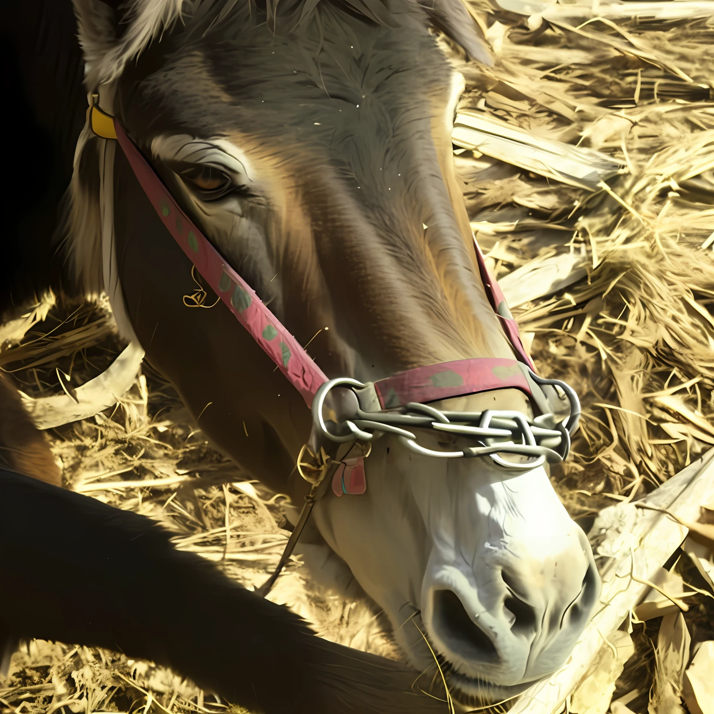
Compute the depth of the brass clip at pixel 313,465 in camera coordinates. No need to be exact. Write numbers in words.
eighty centimetres
Give me the range from the camera to the metal ring at pixel 321,403. No need to be exact. Write numbers in words.
seventy-four centimetres
Give the depth of the lead rope at pixel 310,499 relative to the camera. No need to be exact. Write numbers in words.
eighty-two centimetres
